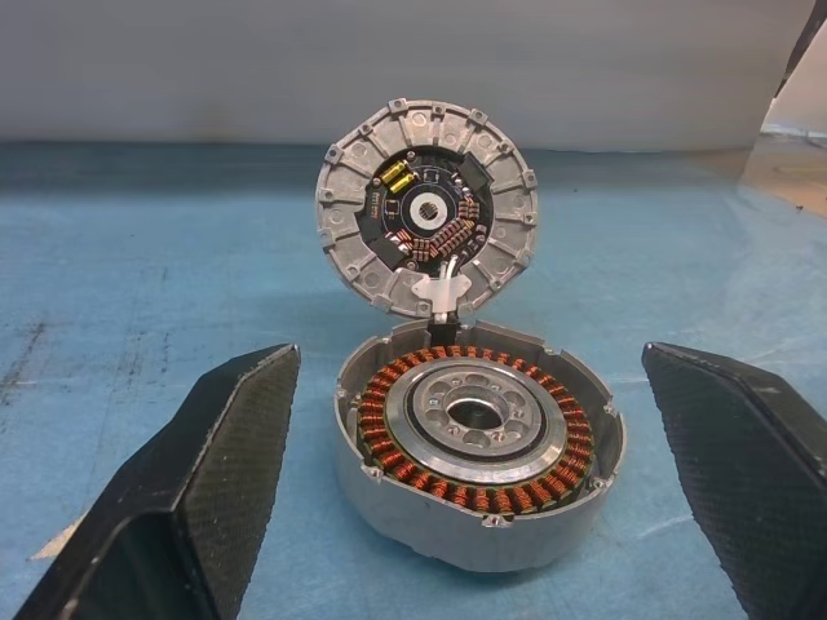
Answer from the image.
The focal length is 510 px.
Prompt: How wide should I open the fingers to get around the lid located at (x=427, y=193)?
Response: 8.7 cm

